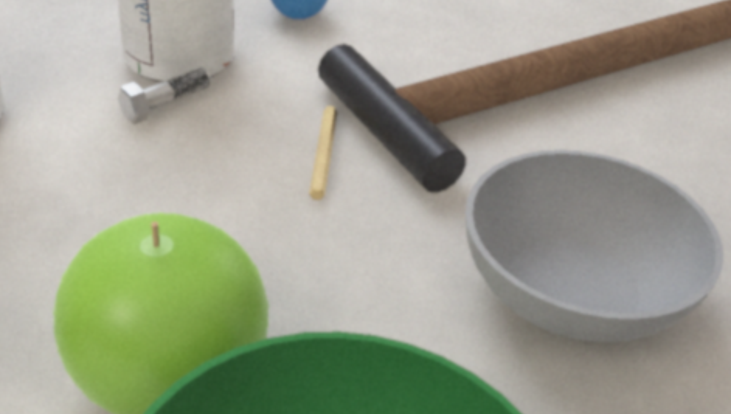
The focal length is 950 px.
Query: Estimate, in the real 3D scene, the distance from the hammer at (511, 81) to point (530, 129).
Result: That's roughly 29 millimetres.
Query: Less than 300 millimetres from the camera: is that where point (441, 51) is? Yes or no?
Result: No
Query: Depth reading at the hammer at (511, 81)?
Result: Approximately 537 millimetres.
Query: Looking at this photo, is point (530, 129) farther from the camera than point (273, 321)? Yes or no?
Result: Yes
Query: Can you tell how far point (570, 211) is from the camera?
Result: Around 465 millimetres.
